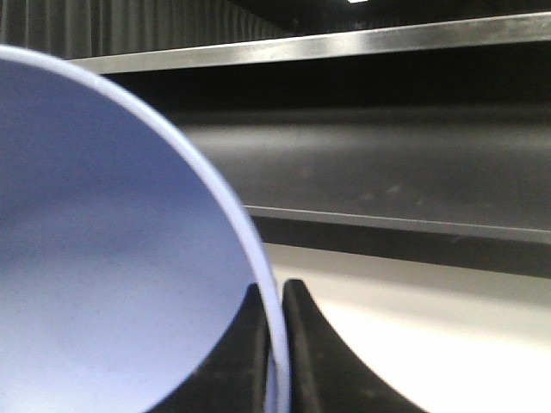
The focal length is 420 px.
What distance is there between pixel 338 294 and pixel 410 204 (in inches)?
4.13

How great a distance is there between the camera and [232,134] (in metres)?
0.332

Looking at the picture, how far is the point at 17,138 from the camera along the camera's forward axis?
0.422 feet

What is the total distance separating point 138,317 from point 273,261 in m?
0.215

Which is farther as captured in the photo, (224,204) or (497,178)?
(497,178)

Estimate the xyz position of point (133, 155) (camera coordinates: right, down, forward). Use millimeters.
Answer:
(-45, -13, 132)

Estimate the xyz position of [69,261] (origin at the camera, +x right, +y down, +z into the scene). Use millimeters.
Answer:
(-73, 22, 149)

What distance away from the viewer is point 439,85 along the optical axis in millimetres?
286

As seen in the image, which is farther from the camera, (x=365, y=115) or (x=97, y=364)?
(x=365, y=115)

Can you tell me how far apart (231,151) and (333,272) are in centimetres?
12.5

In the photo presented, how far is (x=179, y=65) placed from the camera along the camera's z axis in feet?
1.078

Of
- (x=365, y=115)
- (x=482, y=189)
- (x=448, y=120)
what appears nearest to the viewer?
(x=482, y=189)

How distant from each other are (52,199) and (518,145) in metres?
0.253

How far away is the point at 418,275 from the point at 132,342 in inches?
8.78

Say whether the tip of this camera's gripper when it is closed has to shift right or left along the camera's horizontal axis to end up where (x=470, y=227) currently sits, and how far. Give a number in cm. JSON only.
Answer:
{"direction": "right", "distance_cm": 9.8}

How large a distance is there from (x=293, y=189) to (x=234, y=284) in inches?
6.43

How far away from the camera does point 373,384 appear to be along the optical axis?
0.068 meters

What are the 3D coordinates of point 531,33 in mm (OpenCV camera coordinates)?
(130, -84, 218)

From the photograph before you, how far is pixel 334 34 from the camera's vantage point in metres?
0.276

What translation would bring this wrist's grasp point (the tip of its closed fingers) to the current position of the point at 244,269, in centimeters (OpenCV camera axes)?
(-1.1, -0.9, 1.6)

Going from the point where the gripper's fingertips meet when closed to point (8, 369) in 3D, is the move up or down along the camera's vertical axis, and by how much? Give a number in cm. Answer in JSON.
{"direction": "down", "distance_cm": 2.7}

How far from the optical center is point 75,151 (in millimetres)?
134

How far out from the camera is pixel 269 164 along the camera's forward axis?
0.309 m

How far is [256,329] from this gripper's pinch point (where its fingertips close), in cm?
3.2

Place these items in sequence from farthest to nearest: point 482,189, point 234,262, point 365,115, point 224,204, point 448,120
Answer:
point 365,115 → point 448,120 → point 482,189 → point 234,262 → point 224,204

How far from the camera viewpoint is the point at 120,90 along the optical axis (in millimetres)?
99

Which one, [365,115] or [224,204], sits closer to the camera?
[224,204]
